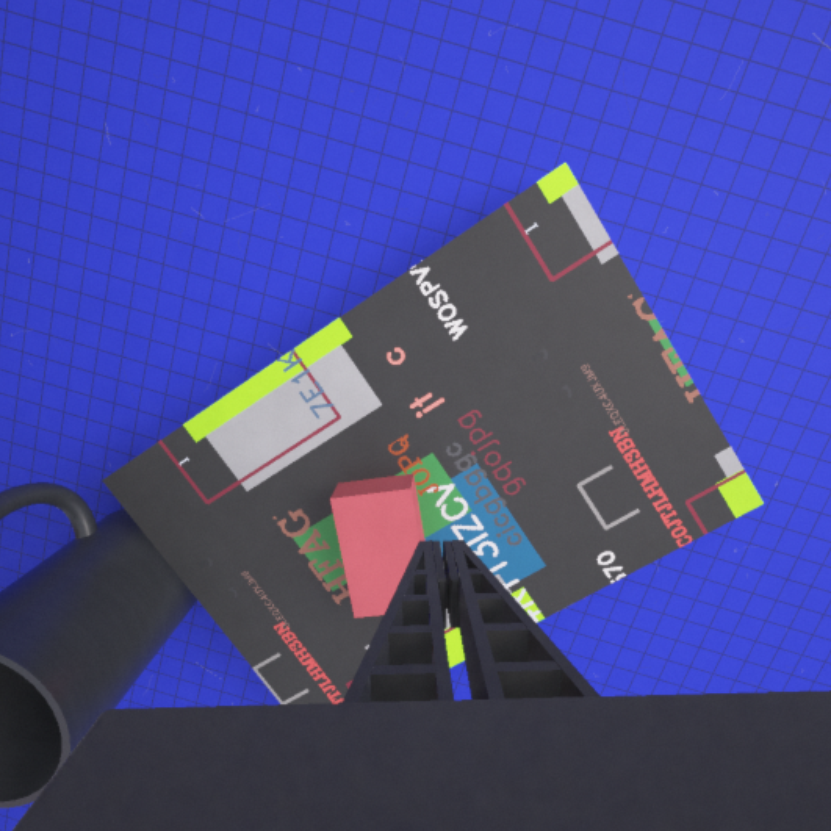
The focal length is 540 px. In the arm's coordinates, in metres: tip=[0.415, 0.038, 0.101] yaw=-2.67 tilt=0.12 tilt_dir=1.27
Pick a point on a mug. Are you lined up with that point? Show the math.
Mug: pixel (63, 640)
Going straight down, the gripper lands at: (444, 458)
Error right in the picture ~ -0.140 m
Error up in the picture ~ -0.052 m
Picture right, in the arm's axes = (cos(yaw), sin(yaw)) = (cos(-2.67), sin(-2.67)) = (-0.891, -0.454)
Picture up, in the arm's axes = (-sin(yaw), cos(yaw)) = (0.454, -0.891)
Move = error right * picture right + error up * picture up = -0.140 * (-0.891, -0.454) + (-0.052) * (0.454, -0.891) = (0.101, 0.110) m
New position = tip + move = (0.415, 0.038) + (0.101, 0.110) = (0.516, 0.148) m
Distance to move = sqrt(0.101**2 + 0.110**2) = 0.149 m
Lined up (within 0.02 m)? 0.149 >= 0.02, so no
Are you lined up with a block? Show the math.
Block: pixel (376, 537)
Going straight down, the gripper lands at: (444, 458)
Error right in the picture ~ -0.028 m
Error up in the picture ~ -0.029 m
Picture right, in the arm's axes = (cos(yaw), sin(yaw)) = (cos(-2.67), sin(-2.67)) = (-0.891, -0.454)
Picture up, in the arm's axes = (-sin(yaw), cos(yaw)) = (0.454, -0.891)
Move = error right * picture right + error up * picture up = -0.028 * (-0.891, -0.454) + (-0.029) * (0.454, -0.891) = (0.012, 0.039) m
New position = tip + move = (0.415, 0.038) + (0.012, 0.039) = (0.427, 0.077) m
Distance to move = sqrt(0.012**2 + 0.039**2) = 0.041 m
Lined up (within 0.02 m)? 0.041 >= 0.02, so no
